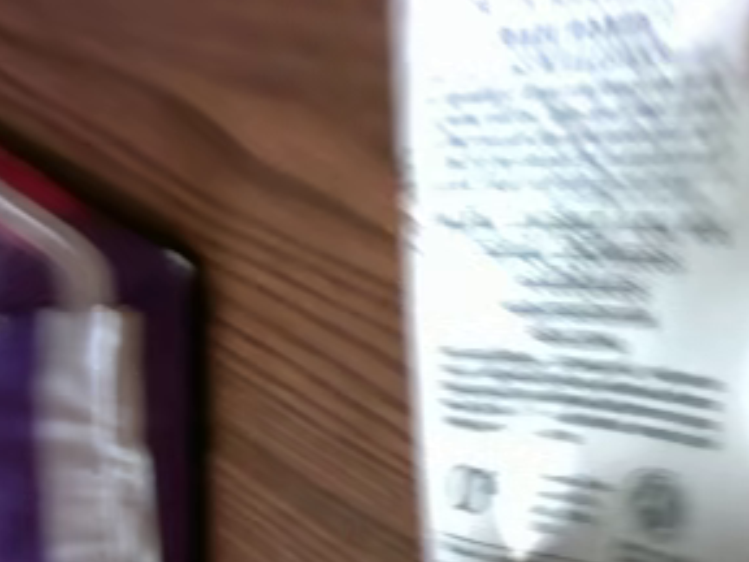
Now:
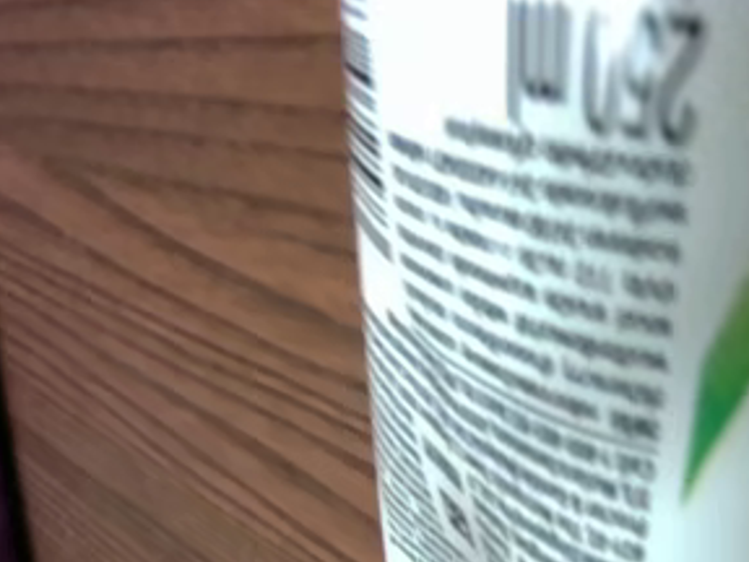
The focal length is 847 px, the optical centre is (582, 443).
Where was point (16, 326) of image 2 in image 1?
[257, 322]
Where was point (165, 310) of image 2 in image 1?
hidden
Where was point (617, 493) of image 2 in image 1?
out of view
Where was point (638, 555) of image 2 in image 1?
out of view
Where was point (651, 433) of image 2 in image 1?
out of view
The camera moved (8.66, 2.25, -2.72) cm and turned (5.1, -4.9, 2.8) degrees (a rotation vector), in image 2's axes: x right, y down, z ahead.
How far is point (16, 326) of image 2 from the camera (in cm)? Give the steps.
Same point in image 1: (257, 322)
Lens distortion: small
With the camera's turn undone = (257, 322) rotated by (-5.1, 4.9, -2.8) degrees = (336, 414)
Shift in x = 336 − 16 = 320 px
Pixels from centre = 336 − 582 = -246 px
Depth = (focal length × move right − pixels from centre × move ahead) / shift = (847 × 8.66 − (-246) × (-2.72)) / 320 = (7335.02 − 669.12) / 320 = 6665.9 / 320 = 20.8 cm
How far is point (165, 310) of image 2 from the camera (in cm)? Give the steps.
Same point in image 1: hidden, so can't triangulate
Depth by eye ≈ 16.0 cm
